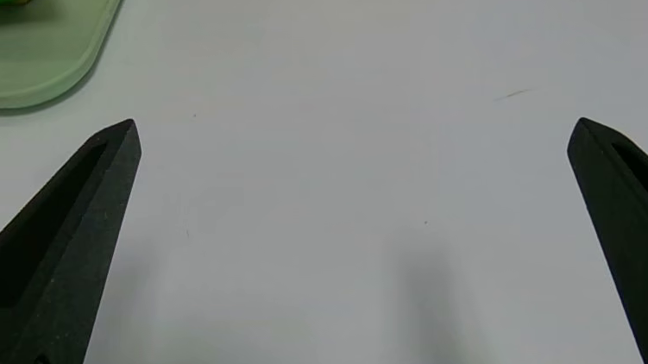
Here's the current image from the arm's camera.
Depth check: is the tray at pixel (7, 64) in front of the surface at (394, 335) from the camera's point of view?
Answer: no
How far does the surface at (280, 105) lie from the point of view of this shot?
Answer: 25 centimeters
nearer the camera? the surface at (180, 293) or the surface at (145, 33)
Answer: the surface at (180, 293)
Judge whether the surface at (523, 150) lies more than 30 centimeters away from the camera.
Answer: no
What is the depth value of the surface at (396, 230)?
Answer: 21 centimeters
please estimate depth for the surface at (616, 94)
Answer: 26 centimeters
